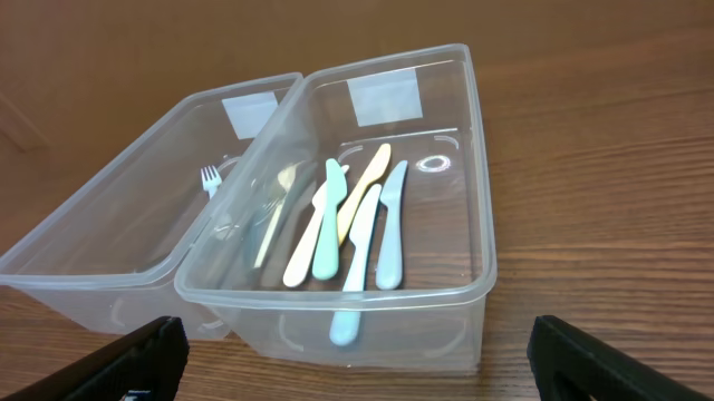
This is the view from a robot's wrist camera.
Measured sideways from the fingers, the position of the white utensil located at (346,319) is 0.4 cm left.
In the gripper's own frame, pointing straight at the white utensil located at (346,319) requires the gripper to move down.
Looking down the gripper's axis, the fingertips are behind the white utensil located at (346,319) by 7.5 cm.
